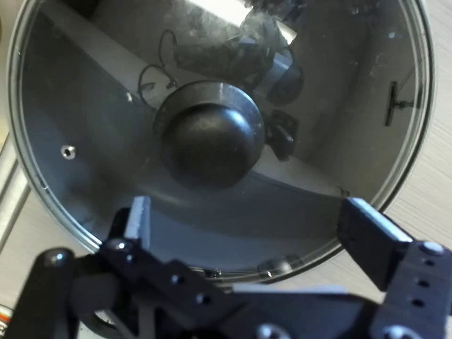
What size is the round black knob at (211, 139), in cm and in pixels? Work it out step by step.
Actual size ≈ 5.0 cm
Edge pixels: (199, 81), (222, 188)
Size in the image = √((222 - 199)² + (188 - 81)²) = 109 px
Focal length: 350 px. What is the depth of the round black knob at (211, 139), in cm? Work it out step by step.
Distance = focal length × actual size / size in the image = 350 × 5.0 / 109 = 16.1 cm
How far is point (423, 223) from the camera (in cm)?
33.4
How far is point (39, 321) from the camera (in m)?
0.084
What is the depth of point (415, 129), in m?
0.189
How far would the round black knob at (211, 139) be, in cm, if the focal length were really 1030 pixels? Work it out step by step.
Distance = focal length × actual size / size in the image = 1030 × 5.0 / 109 = 47.2 cm
